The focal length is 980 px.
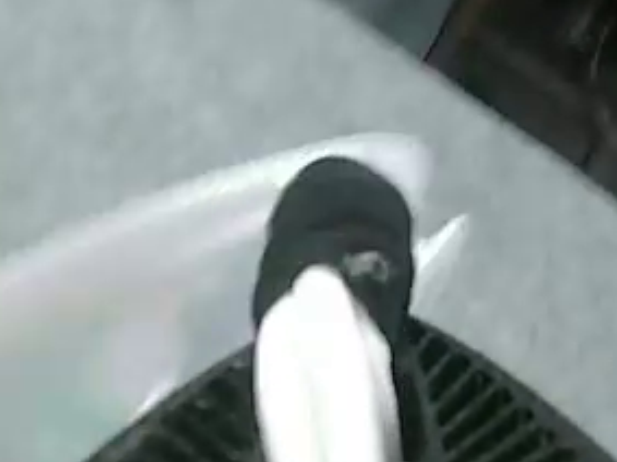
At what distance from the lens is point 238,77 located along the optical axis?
1.533ft

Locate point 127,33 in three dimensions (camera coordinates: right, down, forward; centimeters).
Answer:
(-8.2, -9.0, 46.3)

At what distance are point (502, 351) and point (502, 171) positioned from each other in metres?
0.101

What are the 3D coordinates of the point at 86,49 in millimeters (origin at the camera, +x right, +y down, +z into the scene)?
(-97, -81, 452)

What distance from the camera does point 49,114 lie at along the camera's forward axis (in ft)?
1.420

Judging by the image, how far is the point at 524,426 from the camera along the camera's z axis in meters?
0.105

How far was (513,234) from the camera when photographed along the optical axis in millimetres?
462

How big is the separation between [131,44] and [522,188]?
196mm

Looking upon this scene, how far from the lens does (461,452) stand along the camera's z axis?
4.00 inches

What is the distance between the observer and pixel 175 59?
0.463m

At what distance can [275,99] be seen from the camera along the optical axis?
0.467 metres

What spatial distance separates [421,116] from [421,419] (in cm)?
39.0

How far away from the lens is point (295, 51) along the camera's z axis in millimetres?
487

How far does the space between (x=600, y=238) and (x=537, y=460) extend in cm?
39.7

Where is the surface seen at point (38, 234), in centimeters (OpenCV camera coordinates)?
(-10.6, 0.1, 41.2)

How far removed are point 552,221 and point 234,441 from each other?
38.8 cm

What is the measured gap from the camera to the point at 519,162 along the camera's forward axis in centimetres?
48.7
